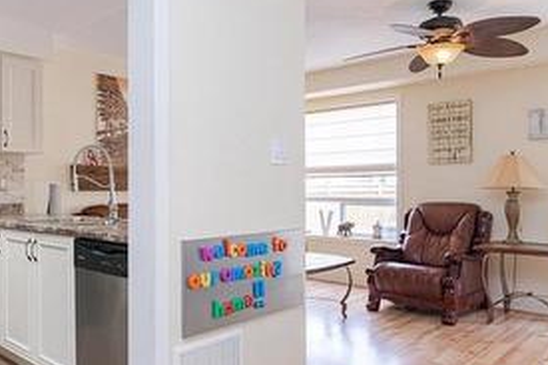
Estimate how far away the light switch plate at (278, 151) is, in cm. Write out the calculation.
Opposite edges: (278, 137), (278, 165)
Real size ≈ 12.9 cm
Size in pixels = 165 − 137 = 28 px
Focal length ≈ 490 px
Depth = focal length × real size / size in pixels = 490 × 12.9 / 28 = 225.8 cm
